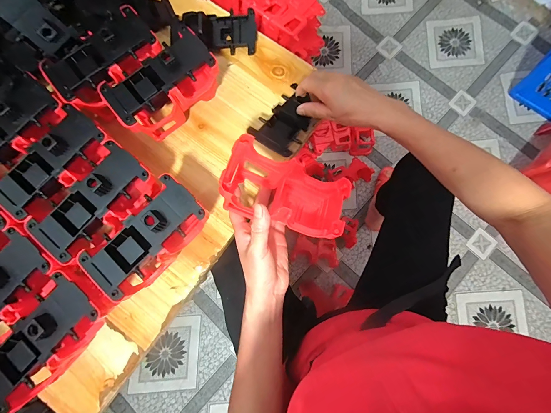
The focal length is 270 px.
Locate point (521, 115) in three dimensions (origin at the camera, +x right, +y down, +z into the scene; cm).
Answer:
(92.6, -34.1, 100.3)

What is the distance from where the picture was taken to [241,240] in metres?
0.342

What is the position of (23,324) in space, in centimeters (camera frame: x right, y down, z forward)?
(-29.3, 13.7, 30.9)

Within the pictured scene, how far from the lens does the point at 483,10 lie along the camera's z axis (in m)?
1.122

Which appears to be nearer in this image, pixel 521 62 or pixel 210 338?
pixel 210 338

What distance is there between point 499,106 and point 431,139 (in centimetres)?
102.6

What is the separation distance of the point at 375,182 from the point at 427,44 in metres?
0.655

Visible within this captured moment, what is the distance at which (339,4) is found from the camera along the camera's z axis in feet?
3.724

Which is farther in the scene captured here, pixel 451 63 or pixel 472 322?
pixel 451 63

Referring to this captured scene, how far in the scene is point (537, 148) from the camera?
982 mm

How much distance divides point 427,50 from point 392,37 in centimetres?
14.8

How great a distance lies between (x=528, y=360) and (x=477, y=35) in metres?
1.388

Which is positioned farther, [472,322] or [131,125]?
[472,322]

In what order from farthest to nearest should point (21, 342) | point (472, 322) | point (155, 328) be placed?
point (472, 322) → point (155, 328) → point (21, 342)

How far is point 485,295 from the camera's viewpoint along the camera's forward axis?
90.1 cm

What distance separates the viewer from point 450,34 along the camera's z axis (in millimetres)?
1108

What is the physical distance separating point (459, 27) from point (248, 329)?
1427 millimetres

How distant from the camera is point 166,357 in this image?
0.892 m

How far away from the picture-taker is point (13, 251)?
1.069 ft

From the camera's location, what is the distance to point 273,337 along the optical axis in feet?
1.133

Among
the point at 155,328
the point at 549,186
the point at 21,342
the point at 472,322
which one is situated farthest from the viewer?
the point at 472,322

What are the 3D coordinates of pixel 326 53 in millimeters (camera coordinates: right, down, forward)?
(211, -631, 1099)

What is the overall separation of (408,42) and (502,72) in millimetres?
383
